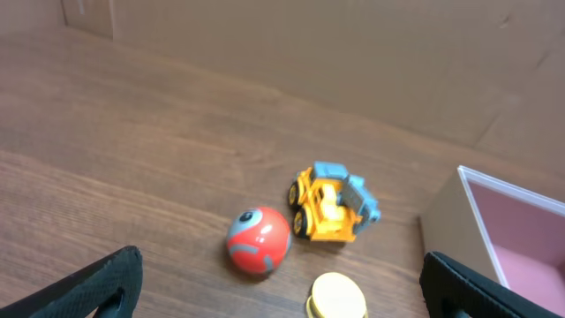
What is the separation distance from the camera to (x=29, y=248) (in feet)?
0.773

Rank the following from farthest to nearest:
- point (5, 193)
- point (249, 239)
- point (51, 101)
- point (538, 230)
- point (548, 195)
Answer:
point (548, 195) → point (51, 101) → point (538, 230) → point (5, 193) → point (249, 239)

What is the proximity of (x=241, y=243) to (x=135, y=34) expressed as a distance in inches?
21.49

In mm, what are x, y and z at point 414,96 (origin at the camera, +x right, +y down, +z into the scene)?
(265, -129, 581)

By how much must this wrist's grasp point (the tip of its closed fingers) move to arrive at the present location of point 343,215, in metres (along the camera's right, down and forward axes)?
(0.059, 0.021, 0.186)

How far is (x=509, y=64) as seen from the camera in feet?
1.714

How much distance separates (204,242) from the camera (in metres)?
0.282

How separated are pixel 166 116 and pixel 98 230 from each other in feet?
0.711

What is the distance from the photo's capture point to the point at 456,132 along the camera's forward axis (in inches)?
24.25

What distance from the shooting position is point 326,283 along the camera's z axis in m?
0.271

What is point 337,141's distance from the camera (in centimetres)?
50.3

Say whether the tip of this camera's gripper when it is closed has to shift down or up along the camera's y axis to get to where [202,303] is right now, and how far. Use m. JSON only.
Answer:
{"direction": "down", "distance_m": 0.086}

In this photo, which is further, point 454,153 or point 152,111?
point 454,153

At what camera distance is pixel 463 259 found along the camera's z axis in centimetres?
26.9

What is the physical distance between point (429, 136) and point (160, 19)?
608mm

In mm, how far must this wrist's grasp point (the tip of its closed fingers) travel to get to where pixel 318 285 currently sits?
193

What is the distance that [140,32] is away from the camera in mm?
579

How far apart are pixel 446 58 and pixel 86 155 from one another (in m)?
0.599

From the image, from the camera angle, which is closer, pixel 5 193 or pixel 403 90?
pixel 5 193

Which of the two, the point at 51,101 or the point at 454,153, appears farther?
the point at 454,153

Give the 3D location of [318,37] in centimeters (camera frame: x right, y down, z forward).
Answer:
(6.4, -23.1, 53.9)

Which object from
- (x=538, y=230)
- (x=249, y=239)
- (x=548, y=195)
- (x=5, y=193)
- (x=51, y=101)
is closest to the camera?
(x=249, y=239)

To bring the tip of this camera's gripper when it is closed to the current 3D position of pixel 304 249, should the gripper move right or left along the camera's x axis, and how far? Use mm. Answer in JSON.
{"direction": "right", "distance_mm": 22}

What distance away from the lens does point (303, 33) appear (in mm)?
539

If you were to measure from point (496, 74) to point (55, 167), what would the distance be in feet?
2.325

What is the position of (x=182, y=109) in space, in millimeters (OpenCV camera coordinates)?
(-164, -80, 459)

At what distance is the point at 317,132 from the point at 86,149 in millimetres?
345
